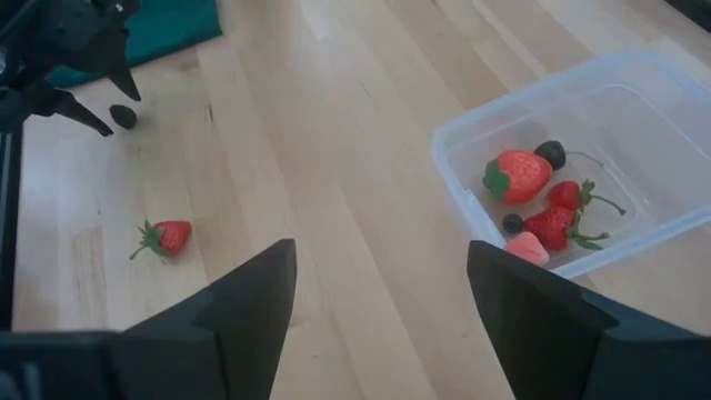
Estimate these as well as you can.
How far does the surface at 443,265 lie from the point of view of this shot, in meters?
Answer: 0.29 m
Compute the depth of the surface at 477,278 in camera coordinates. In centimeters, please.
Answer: 10 cm
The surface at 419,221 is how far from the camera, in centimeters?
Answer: 31 cm
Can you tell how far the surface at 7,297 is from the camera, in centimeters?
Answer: 34 cm
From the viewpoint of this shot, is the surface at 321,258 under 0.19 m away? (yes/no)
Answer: no
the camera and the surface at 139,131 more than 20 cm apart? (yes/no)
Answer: yes
